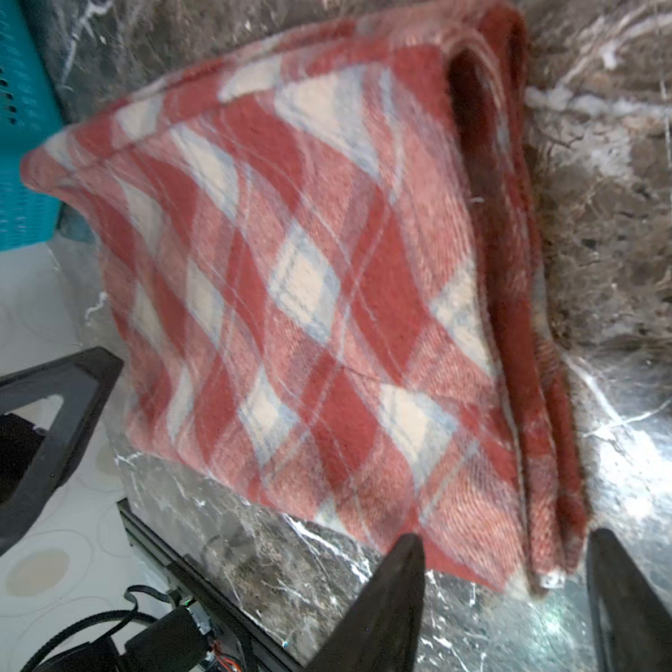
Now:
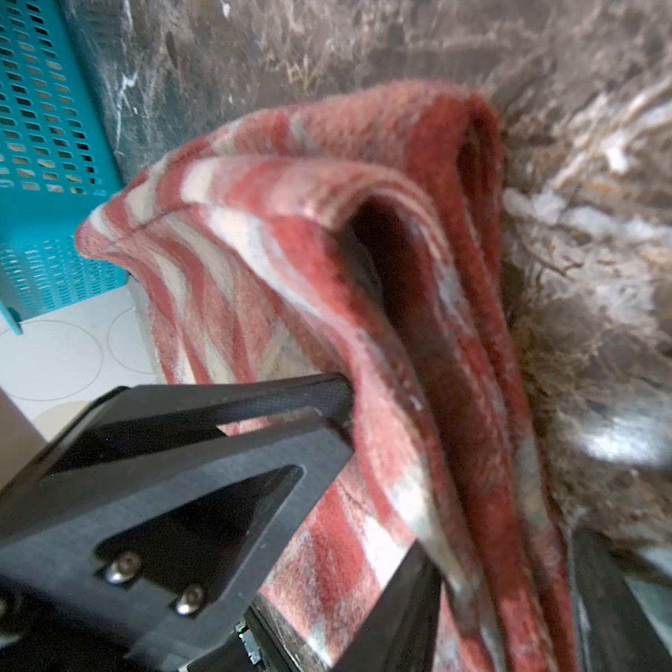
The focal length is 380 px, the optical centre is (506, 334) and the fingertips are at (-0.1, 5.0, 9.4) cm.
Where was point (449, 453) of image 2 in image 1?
[487, 270]
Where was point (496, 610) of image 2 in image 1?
[515, 394]
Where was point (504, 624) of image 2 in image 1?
[518, 406]
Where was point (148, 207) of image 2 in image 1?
[148, 121]
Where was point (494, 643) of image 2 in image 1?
[512, 420]
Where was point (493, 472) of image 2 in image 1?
[519, 284]
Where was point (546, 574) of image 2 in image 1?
[548, 376]
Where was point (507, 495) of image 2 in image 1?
[528, 303]
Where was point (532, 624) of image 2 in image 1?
[540, 406]
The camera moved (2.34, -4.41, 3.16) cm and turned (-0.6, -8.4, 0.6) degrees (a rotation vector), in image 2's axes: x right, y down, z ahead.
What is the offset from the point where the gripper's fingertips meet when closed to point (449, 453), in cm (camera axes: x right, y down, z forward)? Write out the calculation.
Match in image 1: (487, 270)
Lens distortion: small
Corrected for the turn = (487, 270) rotated by (0.6, 8.4, -0.6) degrees = (542, 266)
Shift in y = 266 − 453 = -187 px
Pixels from centre = 266 − 334 = -68 px
Depth = (focal length × move down − pixels from centre × move ahead) / shift = (380 × (-4.41) − (-68) × 3.16) / (-187) = (-1675.8 − (-214.88)) / (-187) = -1460.92 / (-187) = 7.8 cm
Right of the camera = (x − centre x) × depth / focal length = (449 − 506) × 7.8 / 380 = -1.2 cm
Down from the camera = (y − centre y) × depth / focal length = (453 − 334) × 7.8 / 380 = 2.4 cm
Offset = (right, down, depth) − fingertips = (-1.2, 2.4, 7.8) − (-0.1, 5.0, 9.4) = (-1.1, -2.6, -1.6) cm
If I closed now, would that point be between the fingertips? no
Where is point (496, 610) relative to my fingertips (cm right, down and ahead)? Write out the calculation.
Match in image 1: (515, 394)
Lens distortion: small
Corrected for the turn = (515, 394) rotated by (0.6, 8.4, -0.6) degrees = (572, 390)
Shift in y = 390 − 610 = -220 px
Pixels from centre = 390 − 334 = 56 px
Depth = (focal length × move down − pixels from centre × move ahead) / shift = (380 × (-4.41) − 56 × 3.16) / (-220) = (-1675.8 − 176.96) / (-220) = -1852.76 / (-220) = 8.4 cm
Right of the camera ≈ -0.2 cm
Down from the camera ≈ 5.7 cm
Offset = (right, down, depth) − fingertips = (-0.2, 5.7, 8.4) − (-0.1, 5.0, 9.4) = (-0.1, 0.7, -1.0) cm
If I closed now, would that point be between the fingertips? yes
